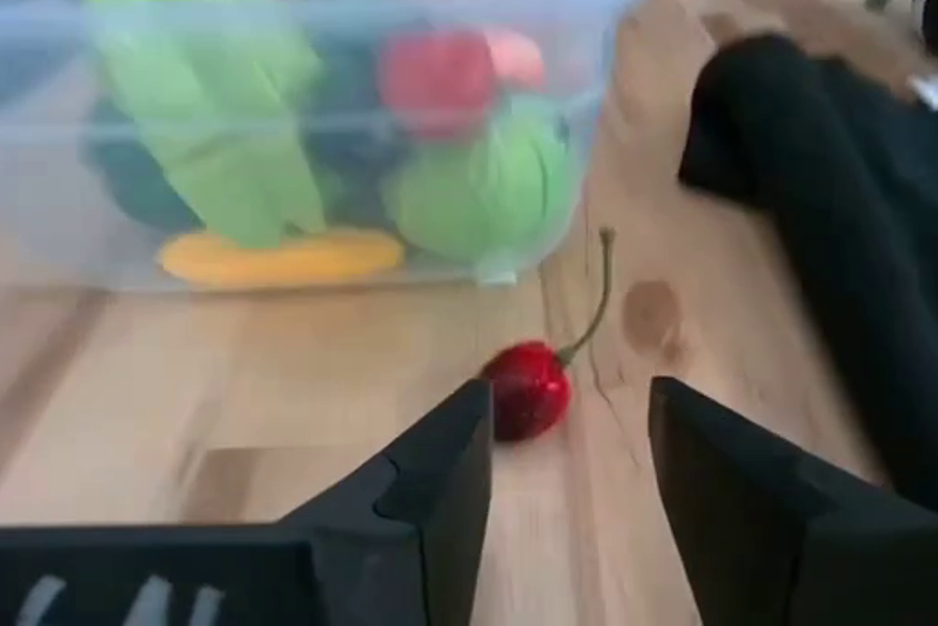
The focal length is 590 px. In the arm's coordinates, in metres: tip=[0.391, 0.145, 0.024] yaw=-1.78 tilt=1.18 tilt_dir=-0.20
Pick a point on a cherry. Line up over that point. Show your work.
Cherry: at (530, 389)
Spot straight below the gripper: (574, 478)
Gap right in the image ≈ -0.009 m
Gap up in the image ≈ 0.014 m
Image right, in the arm's axes = (cos(yaw), sin(yaw)) = (cos(-1.78), sin(-1.78)) = (-0.208, -0.978)
Image up, in the arm's axes = (-sin(yaw), cos(yaw)) = (0.978, -0.208)
Move = gap right × image right + gap up × image up = -0.009 × (-0.208, -0.978) + 0.014 × (0.978, -0.208) = (0.016, 0.006) m
Target = tip + move = (0.391, 0.145) + (0.016, 0.006) = (0.407, 0.151) m
Length of the move = √(0.016² + 0.006²) = 0.017 m
Lined up before the move (within 0.02 m)? 0.017 < 0.02, so yes
